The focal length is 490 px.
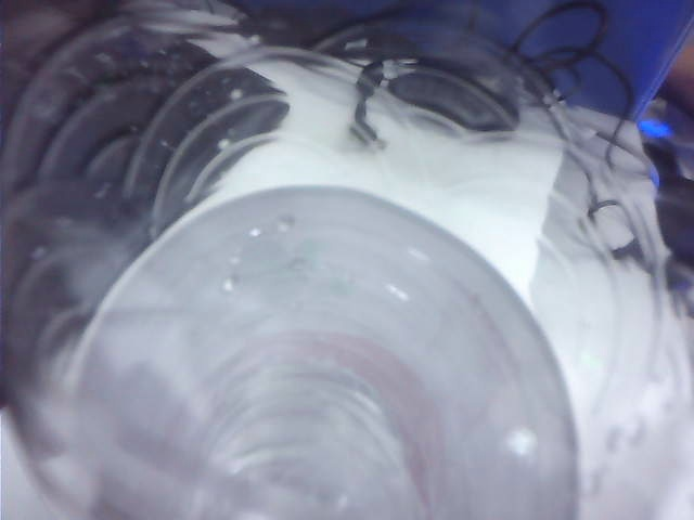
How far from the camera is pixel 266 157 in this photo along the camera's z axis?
31.3cm

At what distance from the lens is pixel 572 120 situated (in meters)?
0.545

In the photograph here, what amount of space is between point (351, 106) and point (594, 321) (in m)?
0.236

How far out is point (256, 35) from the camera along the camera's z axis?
0.420 meters

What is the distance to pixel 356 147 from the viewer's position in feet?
1.123

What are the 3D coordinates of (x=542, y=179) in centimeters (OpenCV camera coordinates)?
(13.7, -6.0, 36.2)

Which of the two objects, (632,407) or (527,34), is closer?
(632,407)

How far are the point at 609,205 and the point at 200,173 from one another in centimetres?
35.2

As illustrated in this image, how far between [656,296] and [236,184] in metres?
0.312

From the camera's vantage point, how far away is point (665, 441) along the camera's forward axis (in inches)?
11.07

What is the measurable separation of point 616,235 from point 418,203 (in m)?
0.203

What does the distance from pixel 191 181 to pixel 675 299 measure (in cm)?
35.2

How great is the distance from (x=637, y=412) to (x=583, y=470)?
0.064 m

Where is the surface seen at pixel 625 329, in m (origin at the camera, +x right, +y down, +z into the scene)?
(0.183, 0.047, 0.337)

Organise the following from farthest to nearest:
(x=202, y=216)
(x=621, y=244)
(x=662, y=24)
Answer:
(x=662, y=24), (x=621, y=244), (x=202, y=216)

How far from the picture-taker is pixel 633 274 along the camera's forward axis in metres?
0.381

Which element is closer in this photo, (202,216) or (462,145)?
(202,216)

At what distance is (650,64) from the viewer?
1.808 feet

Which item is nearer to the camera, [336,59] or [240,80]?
[240,80]

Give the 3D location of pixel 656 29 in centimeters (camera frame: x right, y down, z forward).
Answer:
(32.1, -24.8, 52.6)

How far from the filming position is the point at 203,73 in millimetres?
323

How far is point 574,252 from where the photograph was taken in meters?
0.381

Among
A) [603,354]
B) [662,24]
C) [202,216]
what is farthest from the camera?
[662,24]
